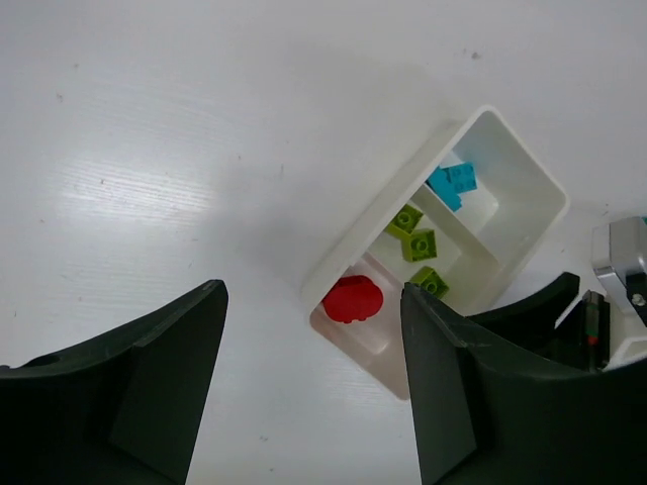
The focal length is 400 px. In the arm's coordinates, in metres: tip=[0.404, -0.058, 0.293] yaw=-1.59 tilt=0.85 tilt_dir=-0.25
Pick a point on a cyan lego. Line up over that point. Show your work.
Cyan lego: pixel (455, 181)
Spot straight below the gripper: (251, 246)
Error right in the picture ~ 0.220 m
Error up in the picture ~ 0.073 m
Picture right, in the arm's axes = (cos(yaw), sin(yaw)) = (cos(-1.59), sin(-1.59)) = (-0.019, -1.000)
Picture up, in the arm's axes = (-sin(yaw), cos(yaw)) = (1.000, -0.019)
Move = error right * picture right + error up * picture up = 0.220 * (-0.019, -1.000) + 0.073 * (1.000, -0.019) = (0.069, -0.221) m
Goal = tip + move = (0.404, -0.058) + (0.069, -0.221) = (0.473, -0.279) m
Length of the move = sqrt(0.069**2 + (-0.221)**2) = 0.232 m
Lined up to begin with (within 0.02 m)? 0.232 >= 0.02, so no
